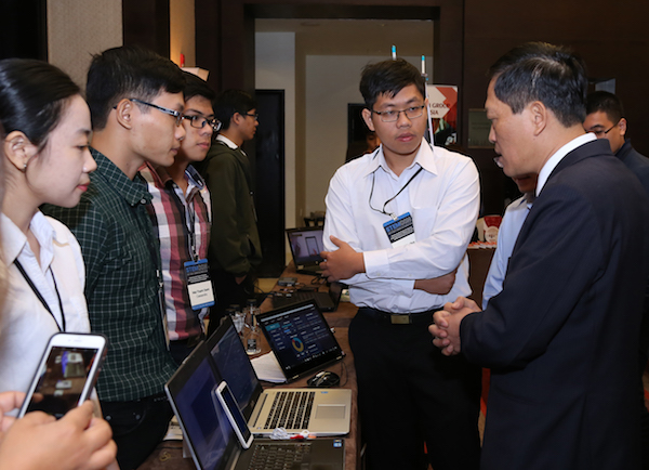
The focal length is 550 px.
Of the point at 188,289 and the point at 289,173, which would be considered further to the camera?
the point at 289,173

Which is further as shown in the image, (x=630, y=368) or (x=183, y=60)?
(x=183, y=60)

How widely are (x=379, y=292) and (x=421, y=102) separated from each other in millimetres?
793

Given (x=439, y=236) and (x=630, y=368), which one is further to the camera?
(x=439, y=236)

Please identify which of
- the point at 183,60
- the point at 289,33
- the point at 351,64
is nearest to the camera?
the point at 183,60

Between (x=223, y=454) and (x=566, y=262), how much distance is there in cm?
94

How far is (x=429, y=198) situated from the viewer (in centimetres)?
223

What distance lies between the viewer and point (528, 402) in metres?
1.41

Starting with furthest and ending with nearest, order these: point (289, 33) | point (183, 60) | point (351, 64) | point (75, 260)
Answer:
point (351, 64) → point (289, 33) → point (183, 60) → point (75, 260)

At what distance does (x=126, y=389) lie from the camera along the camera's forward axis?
1.45 m

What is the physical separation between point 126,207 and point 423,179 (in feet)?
3.89

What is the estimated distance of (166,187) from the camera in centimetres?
223

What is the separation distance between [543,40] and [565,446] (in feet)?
16.5

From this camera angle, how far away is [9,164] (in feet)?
3.67

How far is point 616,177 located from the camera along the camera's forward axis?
1354 millimetres

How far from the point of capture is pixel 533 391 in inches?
55.4

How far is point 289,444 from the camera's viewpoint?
4.87 feet

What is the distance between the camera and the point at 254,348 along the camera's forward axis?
2.32 metres

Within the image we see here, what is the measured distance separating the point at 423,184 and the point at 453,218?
191 mm

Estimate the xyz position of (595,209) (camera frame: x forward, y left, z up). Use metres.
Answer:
(1.29, -0.63, 0.06)

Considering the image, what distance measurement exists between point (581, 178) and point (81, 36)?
3.70 m

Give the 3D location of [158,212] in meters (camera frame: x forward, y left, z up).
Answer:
(2.09, 0.63, 0.08)

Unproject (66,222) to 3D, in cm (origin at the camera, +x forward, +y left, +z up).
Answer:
(142, 66, 3)
